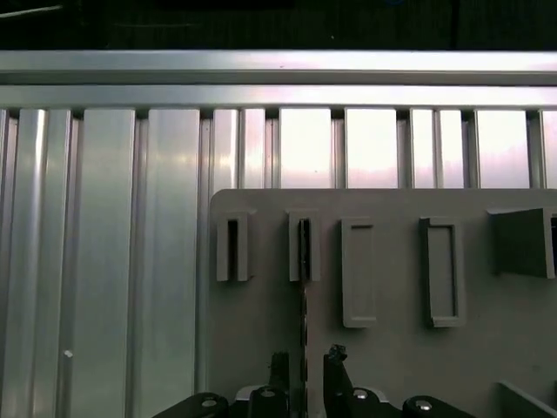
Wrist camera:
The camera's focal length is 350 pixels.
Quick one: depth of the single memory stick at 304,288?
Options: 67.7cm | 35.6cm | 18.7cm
18.7cm

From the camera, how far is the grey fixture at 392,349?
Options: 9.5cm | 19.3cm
19.3cm

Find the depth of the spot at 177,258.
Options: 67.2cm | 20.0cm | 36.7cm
20.0cm

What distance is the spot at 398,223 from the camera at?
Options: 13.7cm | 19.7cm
19.7cm

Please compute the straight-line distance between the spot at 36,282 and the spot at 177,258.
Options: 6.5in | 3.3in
3.3in

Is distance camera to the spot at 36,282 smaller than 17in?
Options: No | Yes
Yes

